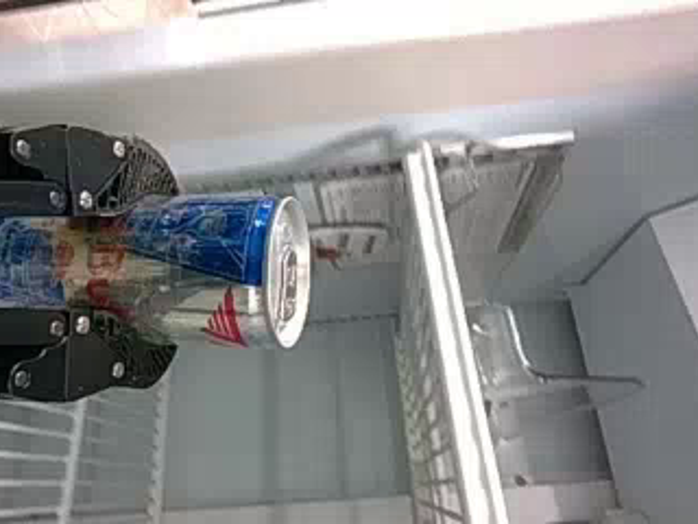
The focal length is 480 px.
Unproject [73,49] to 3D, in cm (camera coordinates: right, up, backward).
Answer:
(-14.2, 10.9, -23.4)

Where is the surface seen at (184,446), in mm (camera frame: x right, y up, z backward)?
(-190, -212, -534)

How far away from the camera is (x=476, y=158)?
29.9cm

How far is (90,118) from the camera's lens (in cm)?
24.6

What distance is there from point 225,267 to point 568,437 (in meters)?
0.490

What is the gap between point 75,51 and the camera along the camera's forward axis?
23.3 centimetres

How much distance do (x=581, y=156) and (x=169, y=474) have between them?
51.3 centimetres

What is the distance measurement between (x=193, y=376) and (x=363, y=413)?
20.8cm

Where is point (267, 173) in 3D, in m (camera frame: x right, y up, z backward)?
(-0.052, 0.056, -0.298)

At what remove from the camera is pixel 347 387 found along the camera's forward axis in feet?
1.823

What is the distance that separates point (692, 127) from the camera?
0.981 feet

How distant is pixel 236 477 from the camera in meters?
0.521

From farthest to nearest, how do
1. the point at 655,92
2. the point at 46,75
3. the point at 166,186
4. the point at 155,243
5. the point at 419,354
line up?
1. the point at 419,354
2. the point at 655,92
3. the point at 46,75
4. the point at 166,186
5. the point at 155,243

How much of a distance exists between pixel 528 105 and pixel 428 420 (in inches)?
8.80

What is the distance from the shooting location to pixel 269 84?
0.239 m

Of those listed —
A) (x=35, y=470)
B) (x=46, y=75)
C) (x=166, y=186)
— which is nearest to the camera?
(x=166, y=186)

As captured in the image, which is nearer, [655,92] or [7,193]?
[7,193]

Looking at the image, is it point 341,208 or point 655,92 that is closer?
point 655,92

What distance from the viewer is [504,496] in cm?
48.1

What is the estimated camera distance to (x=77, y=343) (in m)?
0.135

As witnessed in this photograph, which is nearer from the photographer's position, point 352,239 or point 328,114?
point 328,114

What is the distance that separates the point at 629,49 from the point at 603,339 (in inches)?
12.79

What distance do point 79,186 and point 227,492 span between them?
471 millimetres
